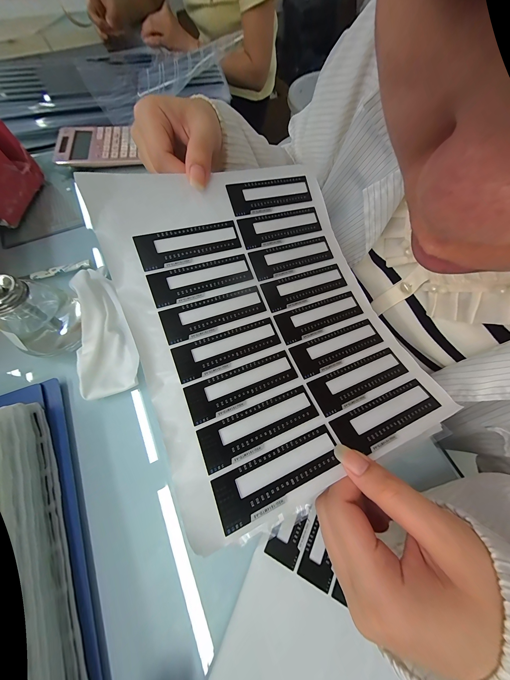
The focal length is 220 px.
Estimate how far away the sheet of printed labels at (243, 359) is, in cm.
17.2
